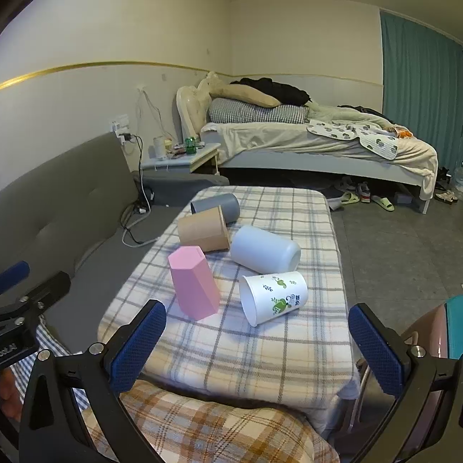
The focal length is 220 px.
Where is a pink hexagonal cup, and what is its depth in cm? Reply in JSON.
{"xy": [194, 283], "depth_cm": 27.5}
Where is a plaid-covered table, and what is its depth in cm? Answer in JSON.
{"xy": [287, 352], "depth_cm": 26.0}
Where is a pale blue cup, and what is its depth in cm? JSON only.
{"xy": [265, 249], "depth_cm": 34.3}
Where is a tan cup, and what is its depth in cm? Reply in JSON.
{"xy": [204, 228], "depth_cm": 39.2}
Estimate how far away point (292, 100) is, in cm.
162.4
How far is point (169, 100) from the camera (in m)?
1.367
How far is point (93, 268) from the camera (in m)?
0.689
